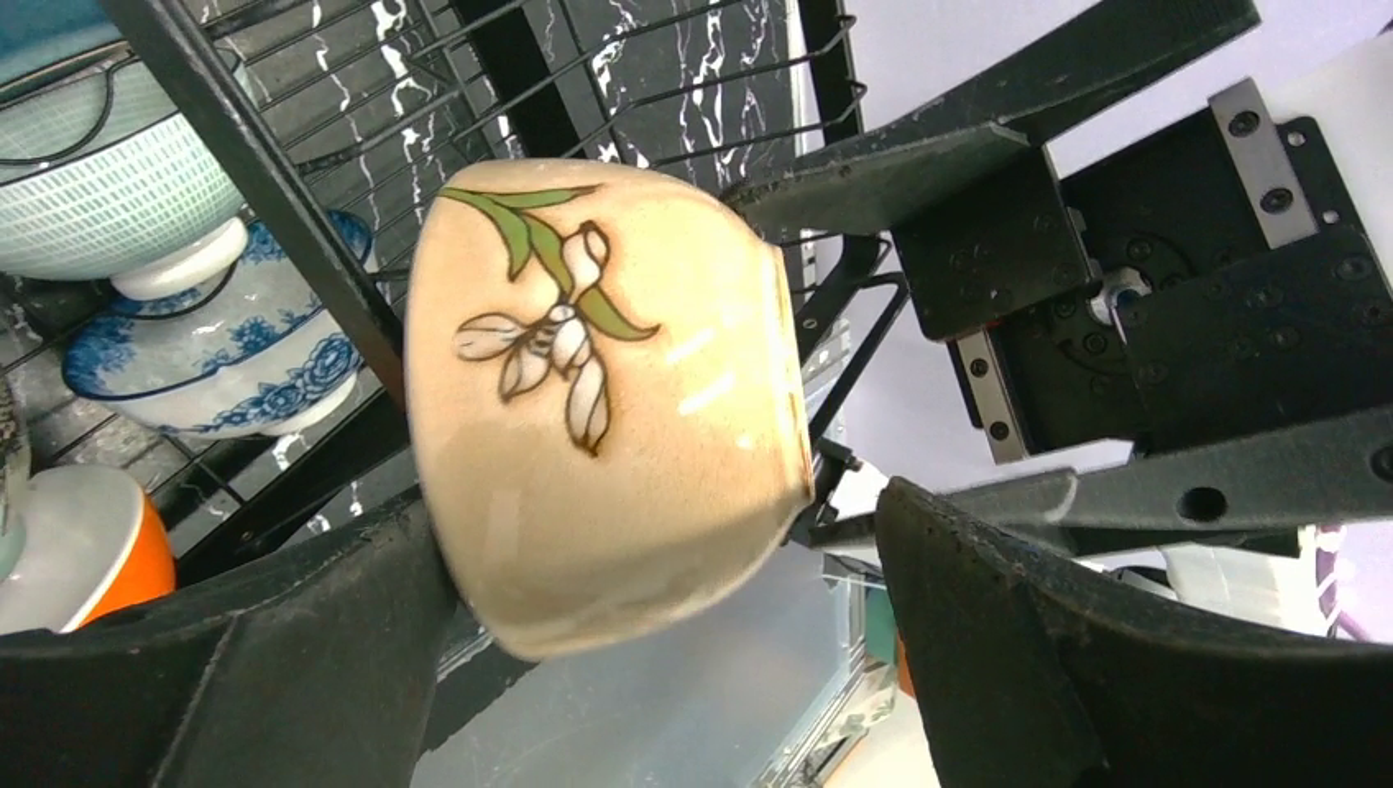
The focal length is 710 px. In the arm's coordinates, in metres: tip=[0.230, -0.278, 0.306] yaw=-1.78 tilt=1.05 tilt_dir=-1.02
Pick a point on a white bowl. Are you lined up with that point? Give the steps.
White bowl: at (109, 209)
Spot straight below the gripper: (297, 379)
Error right in the picture ≈ -0.044 m
Error up in the picture ≈ 0.058 m
Picture right, in the arm's axes = (cos(yaw), sin(yaw)) = (cos(-1.78), sin(-1.78)) = (-0.208, -0.978)
Picture up, in the arm's axes = (-sin(yaw), cos(yaw)) = (0.978, -0.208)
Move = error right × picture right + error up × picture up = -0.044 × (-0.208, -0.978) + 0.058 × (0.978, -0.208) = (0.066, 0.031) m
Goal = tip + move = (0.230, -0.278) + (0.066, 0.031) = (0.296, -0.247) m
Distance to move = √(0.066² + 0.031²) = 0.073 m
Lined up (within 0.02 m)? 0.073 ≥ 0.02, so no
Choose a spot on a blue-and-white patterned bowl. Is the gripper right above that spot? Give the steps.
Blue-and-white patterned bowl: at (224, 360)
Spot straight below the gripper: (297, 379)
Error right in the picture ≈ -0.019 m
Error up in the picture ≈ 0.009 m
Picture right, in the arm's axes = (cos(yaw), sin(yaw)) = (cos(-1.78), sin(-1.78)) = (-0.208, -0.978)
Picture up, in the arm's axes = (-sin(yaw), cos(yaw)) = (0.978, -0.208)
Move = error right × picture right + error up × picture up = -0.019 × (-0.208, -0.978) + 0.009 × (0.978, -0.208) = (0.013, 0.017) m
Goal = tip + move = (0.230, -0.278) + (0.013, 0.017) = (0.243, -0.261) m
Distance to move = √(0.013² + 0.017²) = 0.021 m
Lined up (within 0.02 m)? 0.021 ≥ 0.02, so no
